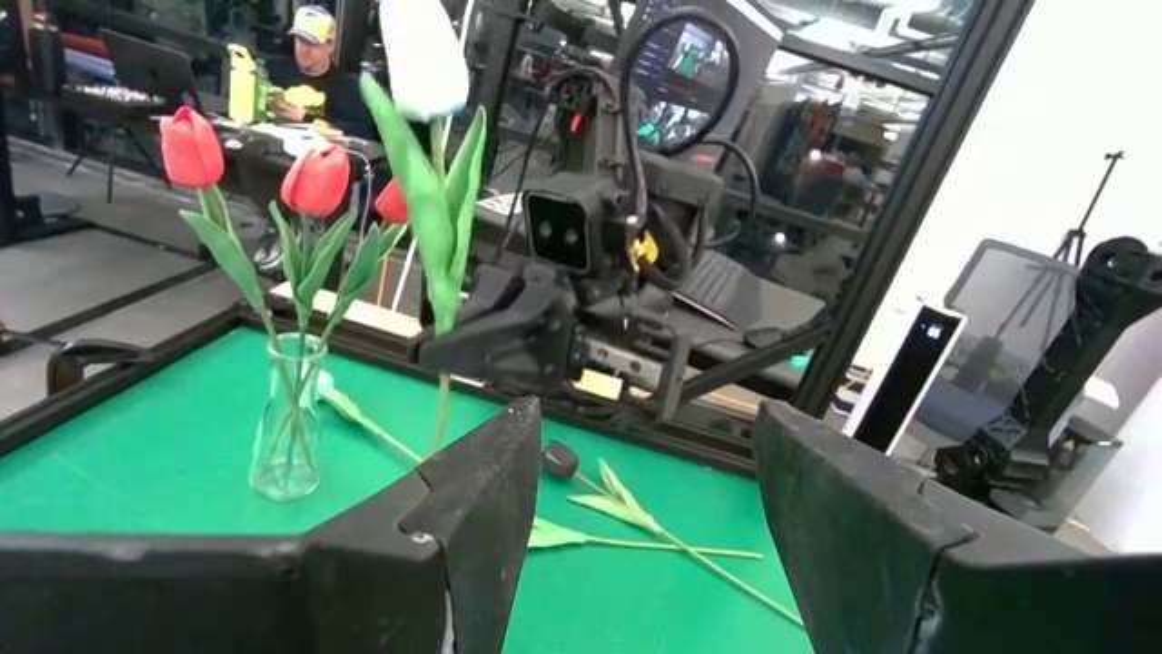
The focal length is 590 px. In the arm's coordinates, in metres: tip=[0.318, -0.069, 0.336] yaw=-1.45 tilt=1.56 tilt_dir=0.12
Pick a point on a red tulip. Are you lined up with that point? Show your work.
Red tulip: pixel (191, 148)
Going straight down, the gripper lands: below the image
Offset right in the image ≈ -0.250 m
Offset up in the image ≈ 0.273 m
Image right, in the arm's axes = (cos(yaw), sin(yaw)) = (cos(-1.45), sin(-1.45)) = (0.121, -0.993)
Image up, in the arm's axes = (-sin(yaw), cos(yaw)) = (0.993, 0.121)
Move = offset right × image right + offset up × image up = -0.250 × (0.121, -0.993) + 0.273 × (0.993, 0.121) = (0.241, 0.281) m
Goal = tip + move = (0.318, -0.069) + (0.241, 0.281) = (0.559, 0.212) m
Distance to move = √(0.241² + 0.281²) = 0.370 m
Lined up (within 0.02 m)? 0.370 ≥ 0.02, so no
